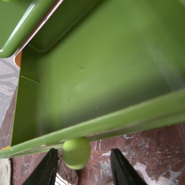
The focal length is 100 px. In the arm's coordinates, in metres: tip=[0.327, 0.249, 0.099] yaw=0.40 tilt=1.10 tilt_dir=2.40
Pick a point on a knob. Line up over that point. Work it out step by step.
Knob: pixel (76, 153)
Where the gripper would land: (84, 152)
Error right in the picture ~ 0.006 m, after correcting for the viewing angle (in raw pixels, the point is left of the landing spot)
Error up in the picture ~ 0.000 m
Picture right, in the arm's axes = (cos(yaw), sin(yaw)) = (cos(0.40), sin(0.40)) = (0.921, 0.389)
Picture up, in the arm's axes = (-sin(yaw), cos(yaw)) = (-0.389, 0.921)
Move = error right * picture right + error up * picture up = 0.006 * (0.921, 0.389) + 0.000 * (-0.389, 0.921) = (0.006, 0.002) m
Goal = tip + move = (0.327, 0.249) + (0.006, 0.002) = (0.333, 0.251) m
Length of the move = sqrt(0.006**2 + 0.002**2) = 0.006 m
Already lined up (within 0.02 m)? 0.006 < 0.02, so yes
